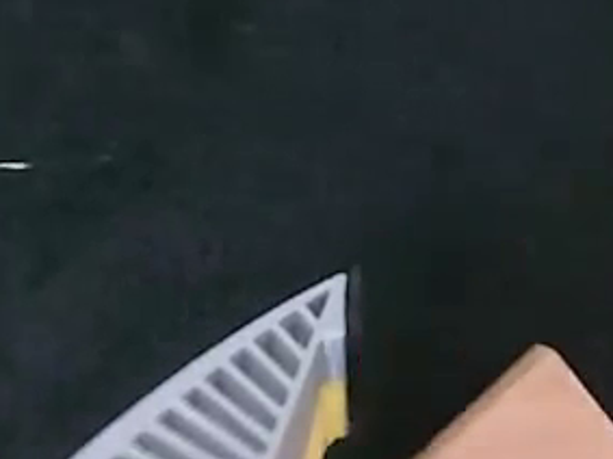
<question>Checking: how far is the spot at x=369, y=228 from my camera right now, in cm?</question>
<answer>15.8 cm</answer>
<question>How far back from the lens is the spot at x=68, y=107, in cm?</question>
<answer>15.4 cm</answer>
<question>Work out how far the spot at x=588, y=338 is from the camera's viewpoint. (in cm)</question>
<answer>16.1 cm</answer>
